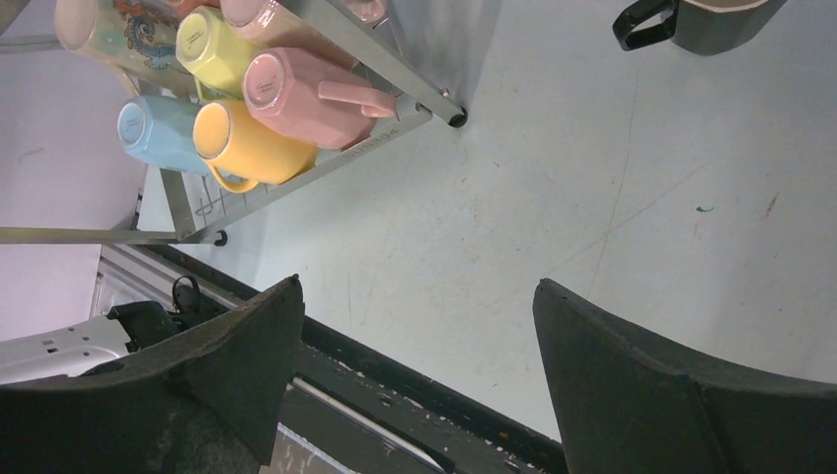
> Which side edge of the image, right or left, would the yellow mug at column 239, row 147 reach if pushed sideways along the longest route out?
Right
> Were the wrist camera rolled upside down about its lens axis, would the yellow mug at column 239, row 147 show up to the right or left of the black cup at column 707, row 25?
Right
> If this shot were displayed mirrored, like a selfie preview, is the pink mug at column 318, row 104 on the right or left of the black cup at column 707, row 25?
Right
> A horizontal line sweeps down the photo from the top edge. Which of the black cup at column 707, row 25 or the yellow mug at column 239, row 147 does it touch first?
The black cup
